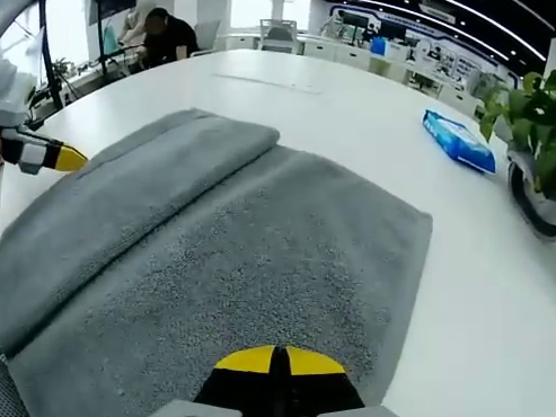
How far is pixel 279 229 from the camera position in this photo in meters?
0.171

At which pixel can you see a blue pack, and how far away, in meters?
[458, 141], 0.304 meters

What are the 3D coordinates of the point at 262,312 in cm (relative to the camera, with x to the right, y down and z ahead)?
(-0.9, 5.9, 12.5)

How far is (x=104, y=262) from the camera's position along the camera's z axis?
135 millimetres

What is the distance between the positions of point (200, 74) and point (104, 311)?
0.635 metres

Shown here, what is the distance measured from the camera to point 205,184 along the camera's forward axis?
0.644 feet

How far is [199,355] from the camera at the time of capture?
0.103 m

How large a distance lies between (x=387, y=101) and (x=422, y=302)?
0.509 metres

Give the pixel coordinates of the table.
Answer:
(492, 330)

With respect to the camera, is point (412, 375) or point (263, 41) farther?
point (263, 41)

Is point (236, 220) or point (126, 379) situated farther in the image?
point (236, 220)

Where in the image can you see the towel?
(244,263)

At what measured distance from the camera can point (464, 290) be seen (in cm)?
14.1

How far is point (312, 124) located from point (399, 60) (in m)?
3.030

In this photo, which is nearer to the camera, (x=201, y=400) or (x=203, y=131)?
(x=201, y=400)

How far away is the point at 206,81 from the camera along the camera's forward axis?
0.494 meters

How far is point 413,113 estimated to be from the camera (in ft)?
1.530

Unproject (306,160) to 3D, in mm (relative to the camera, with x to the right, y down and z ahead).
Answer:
(29, -49, 239)

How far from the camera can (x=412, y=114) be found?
0.453m

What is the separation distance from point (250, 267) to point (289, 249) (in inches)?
1.15
